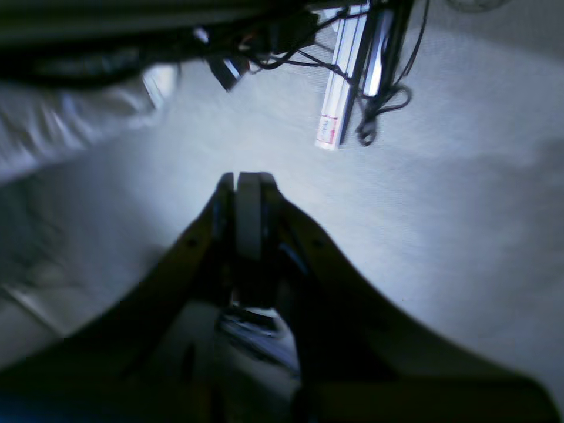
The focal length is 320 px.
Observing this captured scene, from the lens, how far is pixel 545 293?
0.223m

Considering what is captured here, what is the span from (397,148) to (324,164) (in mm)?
52

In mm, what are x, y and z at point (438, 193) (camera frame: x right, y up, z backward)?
(104, 12, -226)

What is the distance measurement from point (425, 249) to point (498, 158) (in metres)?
0.077

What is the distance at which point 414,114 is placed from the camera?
0.213 metres

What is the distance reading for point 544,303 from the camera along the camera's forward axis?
0.226m

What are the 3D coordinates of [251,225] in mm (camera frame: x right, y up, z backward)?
(-9, -4, -93)

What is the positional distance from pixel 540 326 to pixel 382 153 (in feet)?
0.523

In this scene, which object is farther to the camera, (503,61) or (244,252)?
(503,61)

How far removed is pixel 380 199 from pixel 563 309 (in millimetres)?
133

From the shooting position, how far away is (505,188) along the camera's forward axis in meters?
0.209

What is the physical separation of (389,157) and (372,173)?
0.016 metres

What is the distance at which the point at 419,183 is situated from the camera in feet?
0.749

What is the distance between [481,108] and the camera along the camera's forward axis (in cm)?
19.6

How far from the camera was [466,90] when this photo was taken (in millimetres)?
196

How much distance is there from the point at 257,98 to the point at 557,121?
0.595ft

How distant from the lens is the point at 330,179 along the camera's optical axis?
251 mm

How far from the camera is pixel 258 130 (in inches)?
10.11

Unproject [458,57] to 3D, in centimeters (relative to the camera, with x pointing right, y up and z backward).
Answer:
(9.9, 8.7, -19.1)

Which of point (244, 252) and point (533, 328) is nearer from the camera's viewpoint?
point (244, 252)
